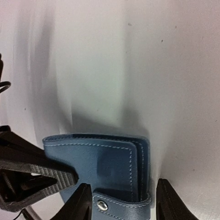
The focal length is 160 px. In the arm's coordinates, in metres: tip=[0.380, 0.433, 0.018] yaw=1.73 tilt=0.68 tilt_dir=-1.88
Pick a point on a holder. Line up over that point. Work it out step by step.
Holder: at (101, 162)
Going straight down, the gripper lands at: (122, 188)
Error right in the image: about -0.014 m
Error up in the image: about 0.018 m
Image right, in the arm's axes = (cos(yaw), sin(yaw)) = (cos(1.73), sin(1.73)) = (-0.159, 0.987)
Image up, in the arm's axes = (-sin(yaw), cos(yaw)) = (-0.987, -0.159)
Move = error right * image right + error up * image up = -0.014 * (-0.159, 0.987) + 0.018 * (-0.987, -0.159) = (-0.016, -0.017) m
New position = tip + move = (0.380, 0.433) + (-0.016, -0.017) = (0.364, 0.416) m
Distance to move = sqrt((-0.016)^2 + (-0.017)^2) = 0.023 m
Already lined up (within 0.02 m)? 0.023 >= 0.02, so no
